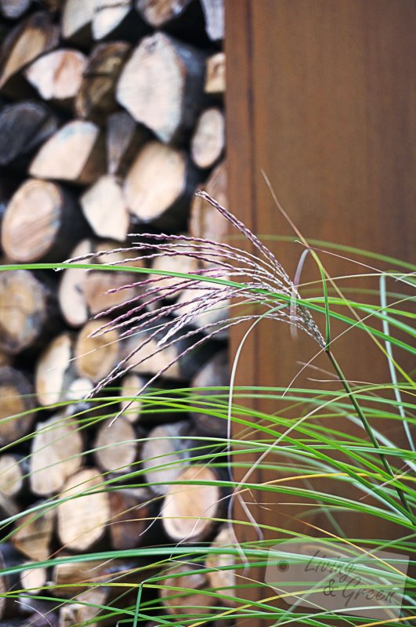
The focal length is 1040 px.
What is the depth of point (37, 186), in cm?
186.1
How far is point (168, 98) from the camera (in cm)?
162.4
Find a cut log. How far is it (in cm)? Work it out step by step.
Pixel: (164, 85)
Edges: (160, 33), (167, 141)
Span in the image = sqrt((167 - 160)**2 + (141 - 33)**2) = 108 px
Real span ~ 17.0 cm
Distance from the camera = focal length * real span / span in the image = 1040 * 17.0 / 108 = 163.7 cm
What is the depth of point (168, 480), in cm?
158.0
